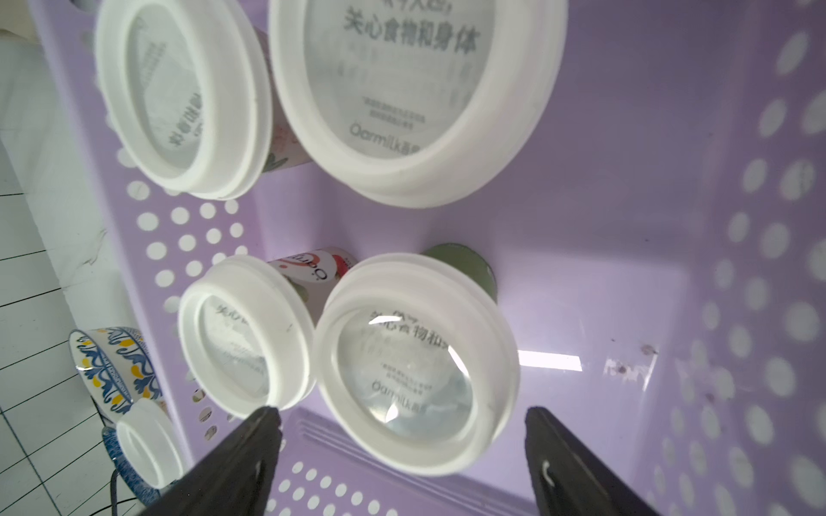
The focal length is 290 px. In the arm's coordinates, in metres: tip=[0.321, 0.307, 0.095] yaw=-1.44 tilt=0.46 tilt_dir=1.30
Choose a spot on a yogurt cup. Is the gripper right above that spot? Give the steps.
Yogurt cup: pixel (416, 366)
Spot straight below the gripper: (414, 403)
Error right in the picture ≈ 0.000 m
Error up in the picture ≈ 0.013 m
Picture right, in the arm's axes = (cos(yaw), sin(yaw)) = (cos(-1.44), sin(-1.44)) = (0.130, -0.991)
Picture up, in the arm's axes = (-sin(yaw), cos(yaw)) = (0.991, 0.130)
Move = error right * picture right + error up * picture up = 0.000 * (0.130, -0.991) + 0.013 * (0.991, 0.130) = (0.013, 0.002) m
New position = tip + move = (0.321, 0.307) + (0.013, 0.002) = (0.334, 0.309) m
Length of the move = sqrt(0.013^2 + 0.002^2) = 0.013 m
Lined up (within 0.02 m)? 0.013 < 0.02, so yes
